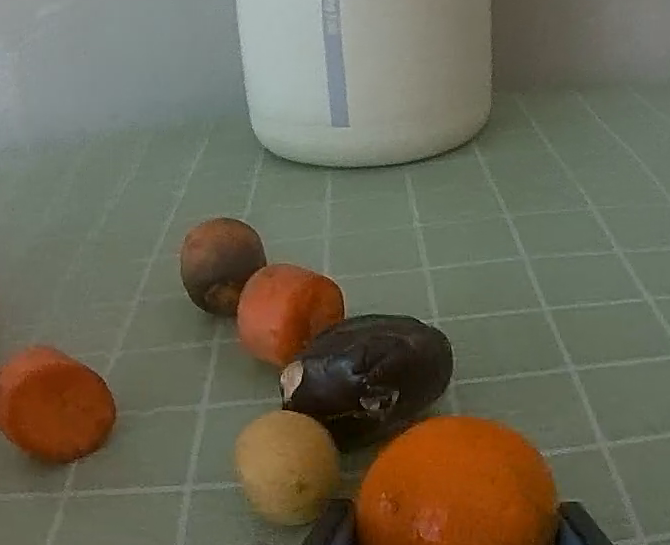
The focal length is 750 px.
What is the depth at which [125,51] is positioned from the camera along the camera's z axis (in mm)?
450

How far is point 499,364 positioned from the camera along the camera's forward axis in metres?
0.22

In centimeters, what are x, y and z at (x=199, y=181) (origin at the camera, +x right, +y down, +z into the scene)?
(-6.9, -4.6, 37.2)

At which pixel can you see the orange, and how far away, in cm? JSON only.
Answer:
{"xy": [456, 518], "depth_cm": 11.8}

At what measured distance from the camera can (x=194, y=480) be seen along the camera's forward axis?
0.19 metres

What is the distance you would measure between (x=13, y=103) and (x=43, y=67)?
0.113 feet

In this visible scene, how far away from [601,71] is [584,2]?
4.7 centimetres

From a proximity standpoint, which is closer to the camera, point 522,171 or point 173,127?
point 522,171

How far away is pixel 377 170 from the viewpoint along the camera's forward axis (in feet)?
1.16

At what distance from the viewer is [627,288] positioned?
0.24m

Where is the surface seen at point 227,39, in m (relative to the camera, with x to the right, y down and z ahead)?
(-0.069, -0.143, 0.445)

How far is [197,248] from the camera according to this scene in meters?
0.25

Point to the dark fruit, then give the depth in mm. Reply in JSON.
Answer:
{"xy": [375, 379], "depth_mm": 175}

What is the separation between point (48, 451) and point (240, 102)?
30.9 centimetres

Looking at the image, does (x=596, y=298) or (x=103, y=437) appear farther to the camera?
(x=596, y=298)

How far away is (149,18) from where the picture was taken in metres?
0.44

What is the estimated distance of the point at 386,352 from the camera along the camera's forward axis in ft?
0.58

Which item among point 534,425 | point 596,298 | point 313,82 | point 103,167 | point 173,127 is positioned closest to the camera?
point 534,425

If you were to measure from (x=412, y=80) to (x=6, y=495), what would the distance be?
0.24 metres
